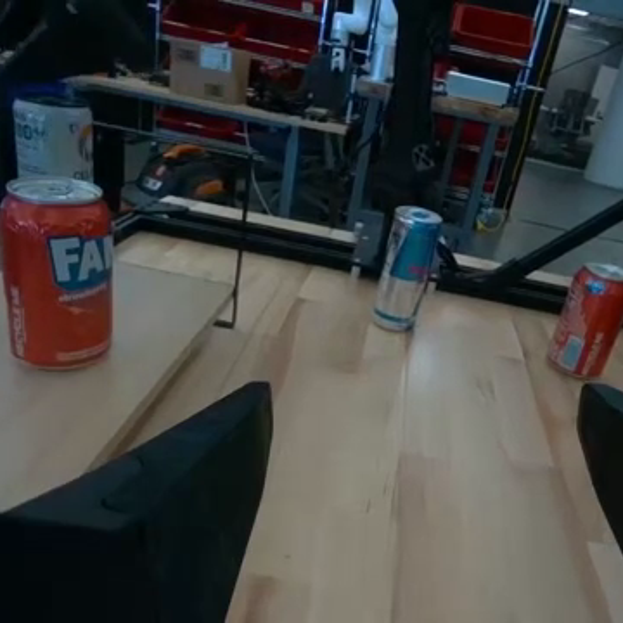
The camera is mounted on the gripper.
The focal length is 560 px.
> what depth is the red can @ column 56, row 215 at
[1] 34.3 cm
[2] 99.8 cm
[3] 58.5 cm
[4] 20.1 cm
[1] 34.3 cm
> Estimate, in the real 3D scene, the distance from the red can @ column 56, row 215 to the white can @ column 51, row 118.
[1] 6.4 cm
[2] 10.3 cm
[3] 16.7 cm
[2] 10.3 cm
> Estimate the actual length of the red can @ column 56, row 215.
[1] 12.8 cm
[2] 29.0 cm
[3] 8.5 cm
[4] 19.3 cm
[1] 12.8 cm
